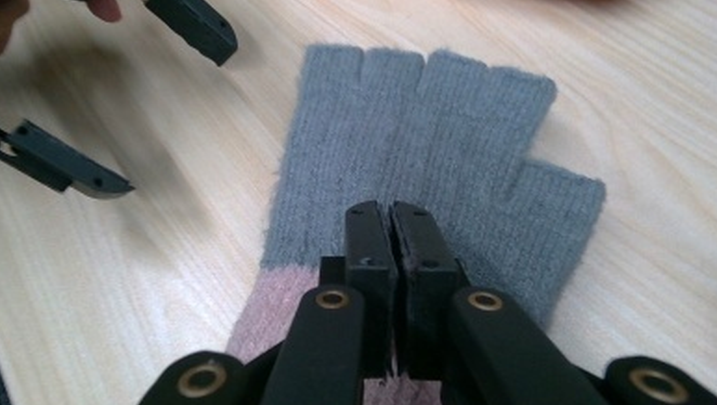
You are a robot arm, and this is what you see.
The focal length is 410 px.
Which sits closer to the camera, the spot at (244, 15) or the spot at (322, 130), in this frame?
A) the spot at (322, 130)
B) the spot at (244, 15)
Answer: A
How far away from the viewer does the spot at (95, 220) sit?
A) 8.8 cm
B) 18.1 cm
Answer: B
which one closer to camera, the spot at (415, 218) or the spot at (147, 184)?
A) the spot at (415, 218)
B) the spot at (147, 184)
Answer: A
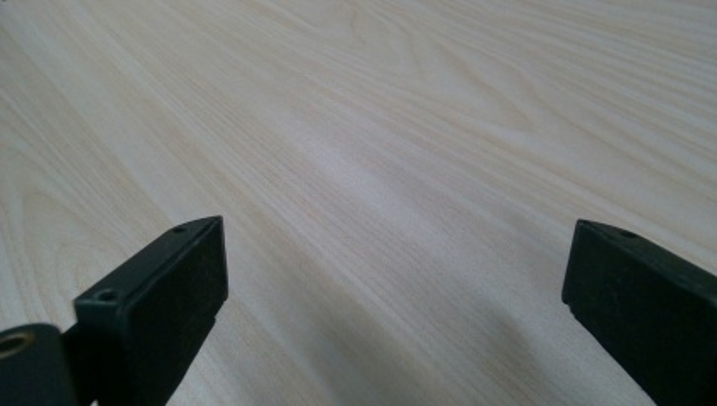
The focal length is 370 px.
Which sits closer to the camera, the spot at (369, 296) or the spot at (445, 66), in this frame?
A) the spot at (445, 66)
B) the spot at (369, 296)
Answer: B
How far away from the viewer does the spot at (684, 119) sit?
A) 7.6 cm
B) 3.8 cm
C) 15.0 cm
D) 29.8 cm
Answer: C
which one closer to camera, the spot at (447, 71) or the spot at (340, 285)?
A) the spot at (340, 285)
B) the spot at (447, 71)
Answer: A
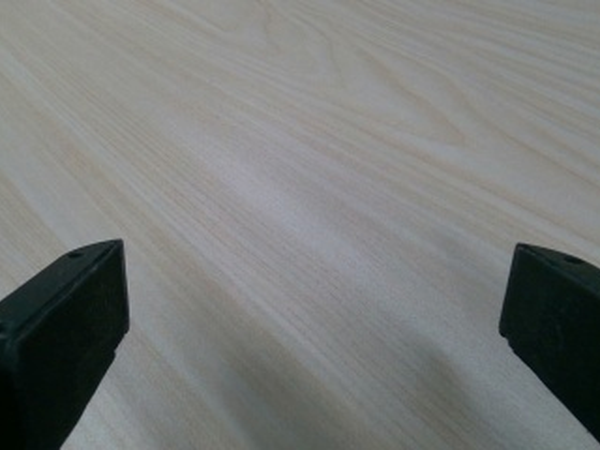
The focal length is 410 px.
How far away from the viewer does the spot at (306, 357) sit?
A) 6.4 cm
B) 23.0 cm
C) 12.2 cm
D) 43.6 cm
Answer: C
which one closer to camera, the spot at (60, 239) or the spot at (537, 392)?
A) the spot at (537, 392)
B) the spot at (60, 239)
Answer: A
